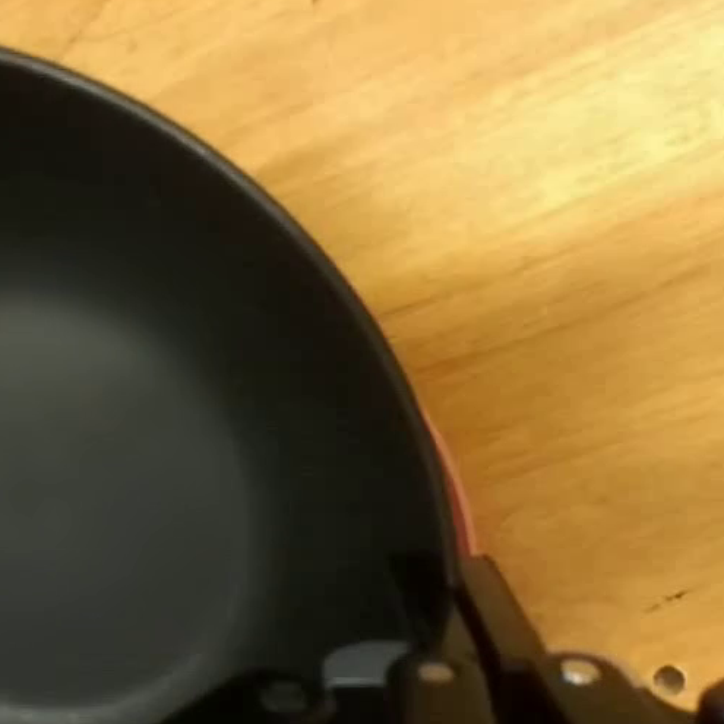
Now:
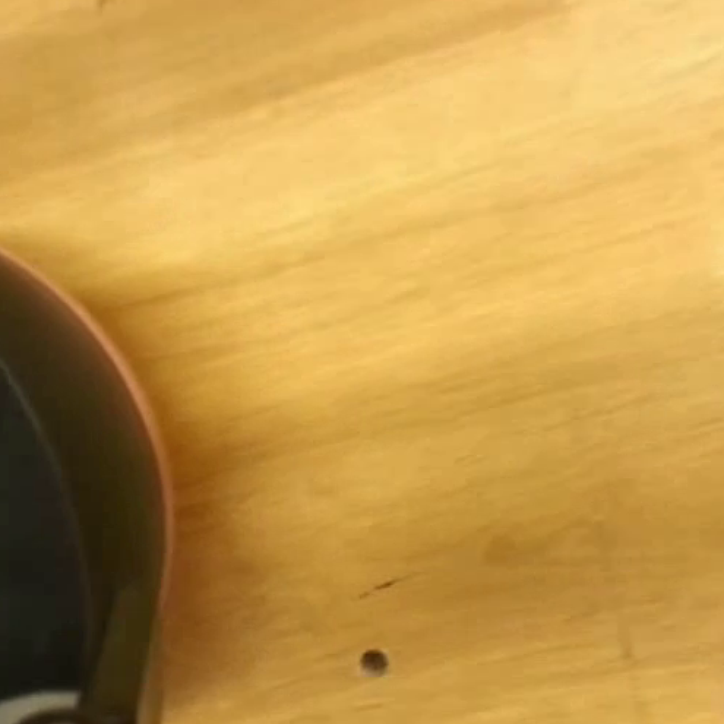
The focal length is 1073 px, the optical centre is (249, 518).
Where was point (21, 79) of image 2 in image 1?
[234, 94]
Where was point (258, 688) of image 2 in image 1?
hidden
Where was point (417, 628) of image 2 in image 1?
[718, 639]
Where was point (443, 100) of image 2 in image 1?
[715, 54]
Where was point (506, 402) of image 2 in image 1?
out of view
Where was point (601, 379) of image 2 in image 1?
out of view
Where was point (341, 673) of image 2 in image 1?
hidden
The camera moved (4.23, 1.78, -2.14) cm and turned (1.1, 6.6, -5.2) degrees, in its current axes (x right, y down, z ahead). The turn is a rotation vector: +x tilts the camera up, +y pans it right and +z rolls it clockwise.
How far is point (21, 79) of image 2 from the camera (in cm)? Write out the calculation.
In image 1: (234, 94)
Lens distortion: small
Without the rotation = (234, 94) rotated by (-1.1, -6.6, 5.2) degrees = (148, 110)
Parallax in x = 148 − 21 = 127 px
Pixels from centre = 148 − 249 = -101 px
Depth = (focal length × move right − pixels from centre × move ahead) / parallax = (1073 × 4.23 − (-101) × (-2.14)) / 127 = (4538.79 − 216.14) / 127 = 4322.65 / 127 = 34.0 cm
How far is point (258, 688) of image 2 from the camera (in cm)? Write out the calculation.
In image 1: hidden, so can't triangulate
Estimated depth ≈ 37.0 cm
